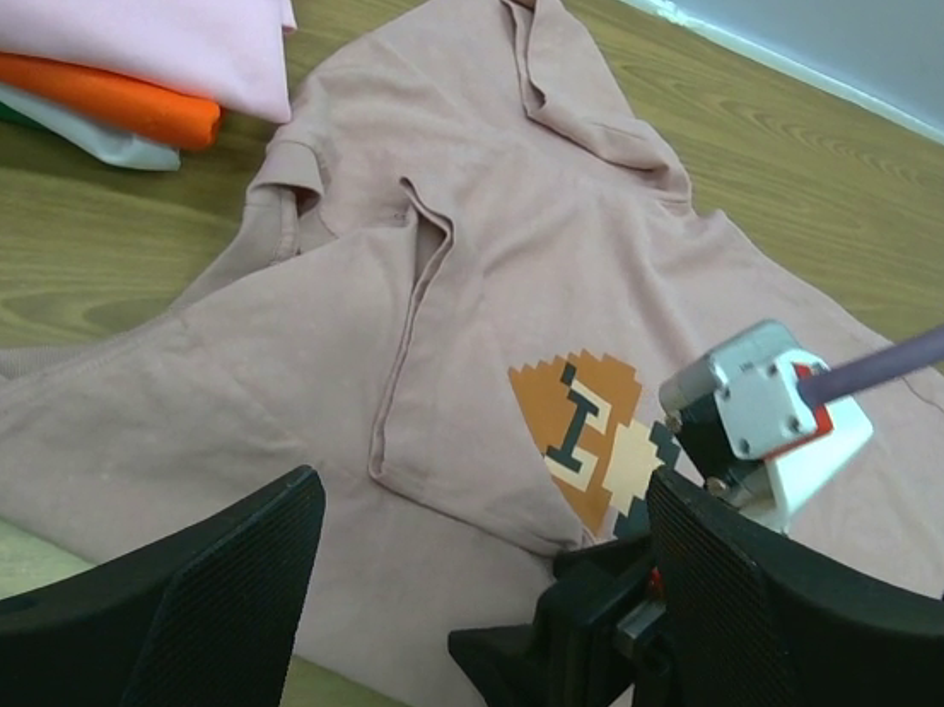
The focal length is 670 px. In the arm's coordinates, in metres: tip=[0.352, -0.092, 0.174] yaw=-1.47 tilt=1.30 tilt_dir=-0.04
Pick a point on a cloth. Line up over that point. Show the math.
Cloth: pixel (473, 251)
Going straight down, the gripper lands at: (332, 569)
Error right in the image ~ 0.058 m
Error up in the image ~ 0.169 m
Image right, in the arm's axes = (cos(yaw), sin(yaw)) = (cos(-1.47), sin(-1.47)) = (0.101, -0.995)
Image up, in the arm's axes = (-sin(yaw), cos(yaw)) = (0.995, 0.101)
Move = error right * image right + error up * image up = 0.058 * (0.101, -0.995) + 0.169 * (0.995, 0.101) = (0.174, -0.041) m
Goal = tip + move = (0.352, -0.092) + (0.174, -0.041) = (0.526, -0.133) m
Distance to move = sqrt(0.174**2 + (-0.041)**2) = 0.179 m
Lined up before moving (within 0.02 m)? 0.179 >= 0.02, so no
